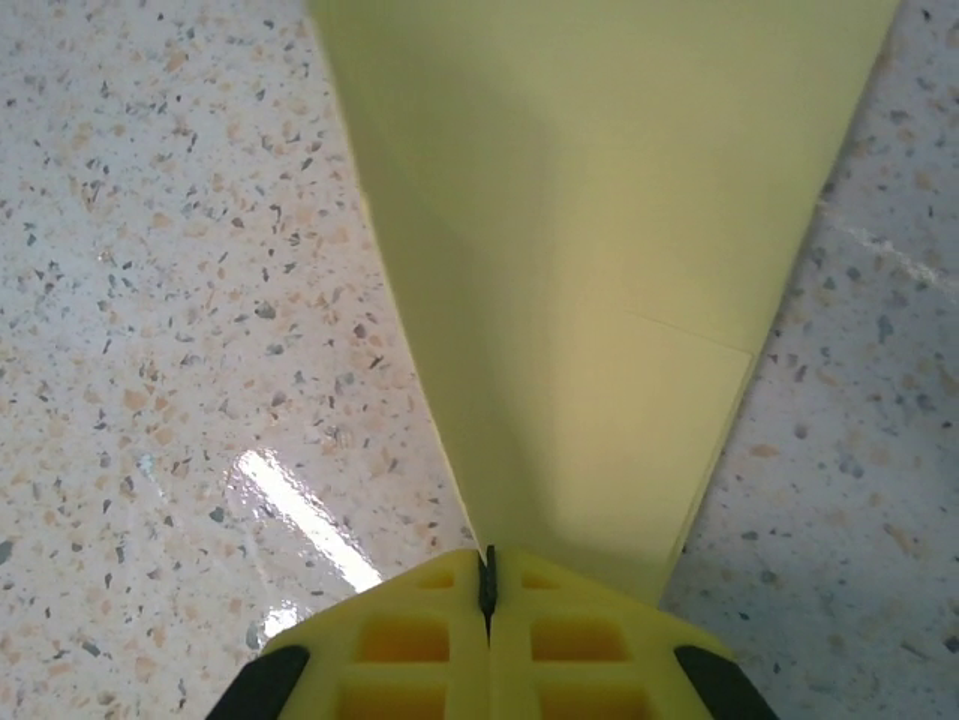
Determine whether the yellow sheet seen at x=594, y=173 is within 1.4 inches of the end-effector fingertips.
No.
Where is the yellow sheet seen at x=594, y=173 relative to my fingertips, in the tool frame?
Right 0.7 inches / up 2.2 inches / forward 1.6 inches.
